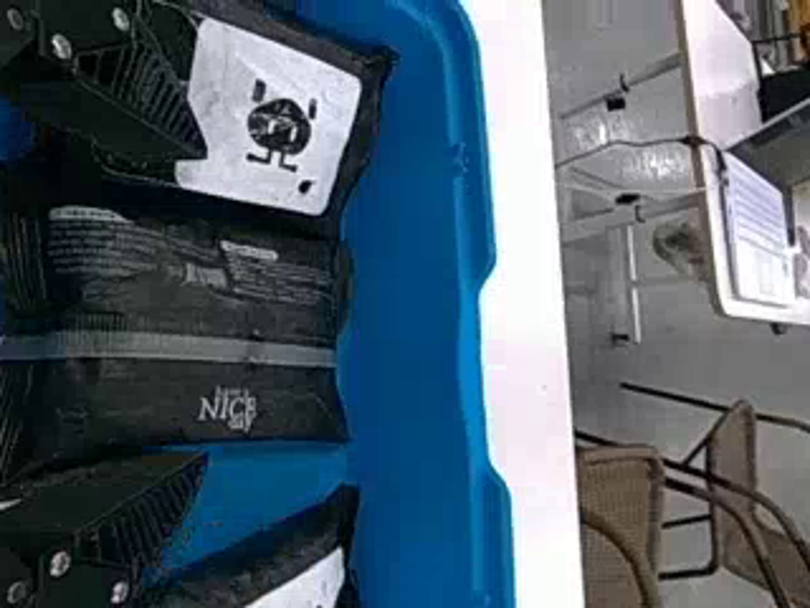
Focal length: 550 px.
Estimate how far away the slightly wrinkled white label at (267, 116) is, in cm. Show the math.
Real span ≈ 5.5 cm
Edge pixels: (248, 202), (283, 46)
Apparent span = √((283 - 248)² + (202 - 46)²) = 160 px
Distance = focal length · real span / apparent span = 550 · 5.5 / 160 = 18.9 cm
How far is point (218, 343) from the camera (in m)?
0.183
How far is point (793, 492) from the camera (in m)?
3.701
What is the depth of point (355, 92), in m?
0.215
